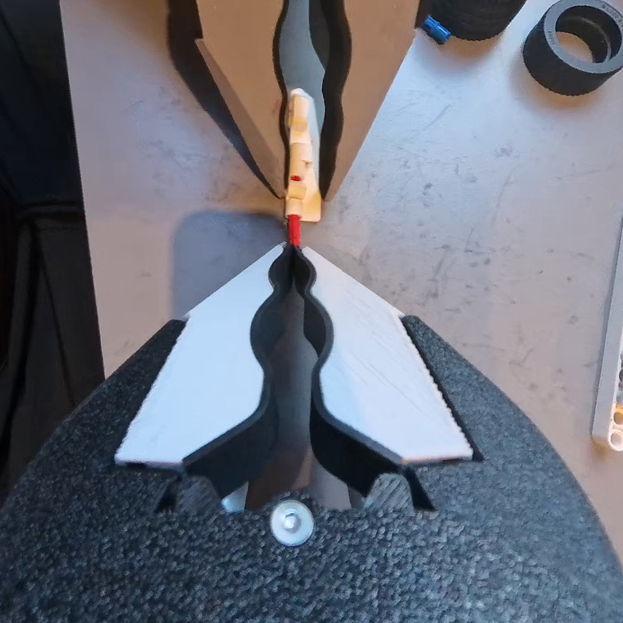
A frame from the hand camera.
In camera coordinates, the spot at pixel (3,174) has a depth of 231 mm.
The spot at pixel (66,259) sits 234 mm from the camera.
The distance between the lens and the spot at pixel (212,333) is 90 mm.
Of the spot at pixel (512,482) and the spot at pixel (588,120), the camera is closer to the spot at pixel (512,482).
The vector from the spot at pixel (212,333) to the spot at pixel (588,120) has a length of 198 mm.
